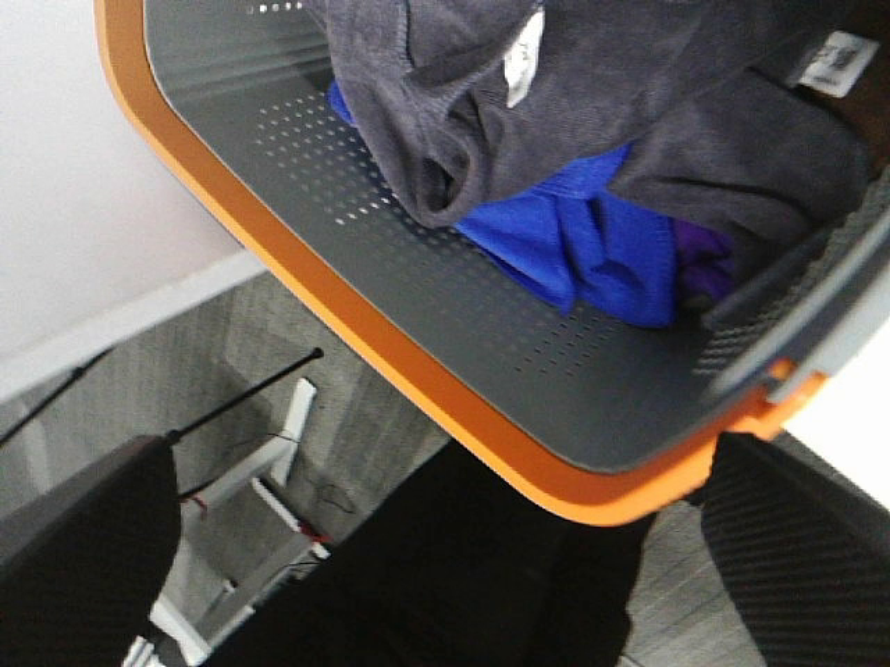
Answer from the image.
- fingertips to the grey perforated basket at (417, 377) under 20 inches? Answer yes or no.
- yes
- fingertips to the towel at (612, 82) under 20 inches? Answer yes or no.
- yes
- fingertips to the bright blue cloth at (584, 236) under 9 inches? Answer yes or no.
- no
